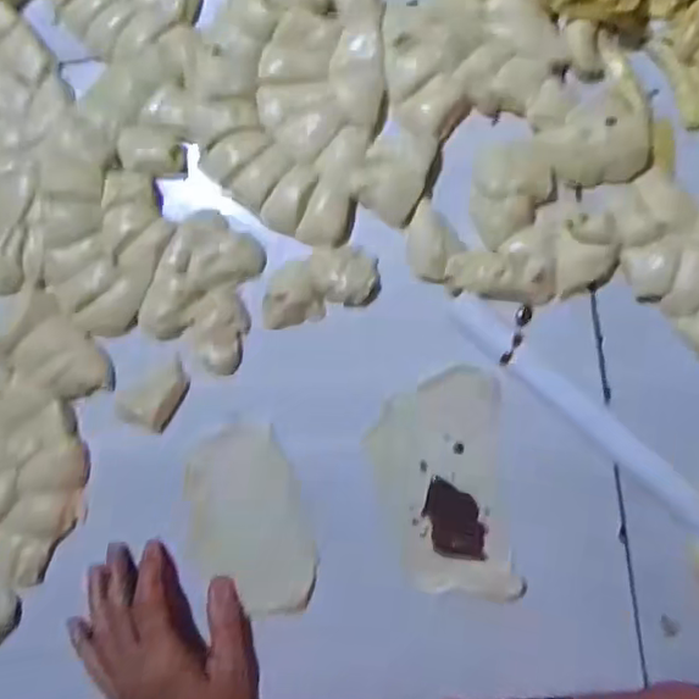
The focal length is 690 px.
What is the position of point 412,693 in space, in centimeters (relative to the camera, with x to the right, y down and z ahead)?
(4.4, 23.6, 48.5)

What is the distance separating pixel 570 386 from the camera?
0.475 metres

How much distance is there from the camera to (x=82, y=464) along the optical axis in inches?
20.58

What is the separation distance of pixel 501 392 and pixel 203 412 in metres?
0.218

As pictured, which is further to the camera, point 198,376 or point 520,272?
point 198,376

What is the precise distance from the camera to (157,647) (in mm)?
487

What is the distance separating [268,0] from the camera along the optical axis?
48.8cm

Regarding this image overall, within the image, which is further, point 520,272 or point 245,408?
point 245,408

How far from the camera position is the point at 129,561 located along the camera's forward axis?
1.629 ft

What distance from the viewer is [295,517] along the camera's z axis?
505 millimetres

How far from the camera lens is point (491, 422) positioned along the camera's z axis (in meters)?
0.484

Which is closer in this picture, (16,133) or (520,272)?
(520,272)

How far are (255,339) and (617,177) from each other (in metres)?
0.281

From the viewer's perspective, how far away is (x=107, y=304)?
0.513m

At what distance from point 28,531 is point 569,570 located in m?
0.389

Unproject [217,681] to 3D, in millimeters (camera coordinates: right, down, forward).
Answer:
(-90, 228, 489)

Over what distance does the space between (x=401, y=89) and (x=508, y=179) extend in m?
0.102

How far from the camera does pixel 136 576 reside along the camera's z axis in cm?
49.3

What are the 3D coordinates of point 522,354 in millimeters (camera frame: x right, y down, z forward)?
(121, 3, 479)

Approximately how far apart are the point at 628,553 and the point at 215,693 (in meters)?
0.300

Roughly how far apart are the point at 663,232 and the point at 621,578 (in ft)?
0.779
